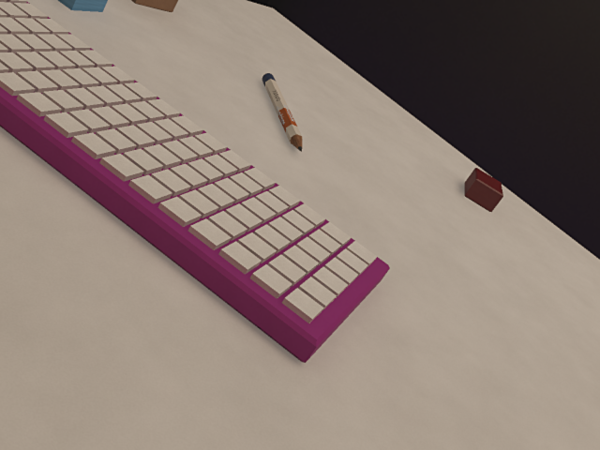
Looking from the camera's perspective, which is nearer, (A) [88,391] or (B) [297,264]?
(A) [88,391]

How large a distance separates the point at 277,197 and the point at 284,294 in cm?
10.0

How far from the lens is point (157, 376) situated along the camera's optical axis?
0.949 ft

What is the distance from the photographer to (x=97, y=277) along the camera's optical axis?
321 millimetres

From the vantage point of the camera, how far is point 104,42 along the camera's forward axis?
56.4cm

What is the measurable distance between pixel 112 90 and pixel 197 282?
0.508 ft

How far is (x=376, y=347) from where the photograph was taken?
0.40 m

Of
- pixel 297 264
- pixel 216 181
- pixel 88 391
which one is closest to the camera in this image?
pixel 88 391

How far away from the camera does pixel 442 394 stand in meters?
0.39

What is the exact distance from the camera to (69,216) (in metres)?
0.35

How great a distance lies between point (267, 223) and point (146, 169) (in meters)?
0.07

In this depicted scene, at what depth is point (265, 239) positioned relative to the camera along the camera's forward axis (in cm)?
39.3

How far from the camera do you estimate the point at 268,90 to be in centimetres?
66.7

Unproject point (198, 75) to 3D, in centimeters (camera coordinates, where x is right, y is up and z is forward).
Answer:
(-8.2, 12.1, 61.5)

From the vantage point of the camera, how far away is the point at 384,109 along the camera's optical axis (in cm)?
86.1

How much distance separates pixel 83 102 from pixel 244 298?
15.2 centimetres

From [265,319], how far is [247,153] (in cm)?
20.4

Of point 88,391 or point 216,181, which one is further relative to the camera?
point 216,181

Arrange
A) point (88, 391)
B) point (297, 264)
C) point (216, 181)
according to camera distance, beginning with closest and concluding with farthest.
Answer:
point (88, 391), point (297, 264), point (216, 181)

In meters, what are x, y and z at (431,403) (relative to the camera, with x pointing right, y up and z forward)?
(0.065, -0.088, 0.380)

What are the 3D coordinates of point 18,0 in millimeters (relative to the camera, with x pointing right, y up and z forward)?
(-184, 146, 493)

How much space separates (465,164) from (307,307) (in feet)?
1.72
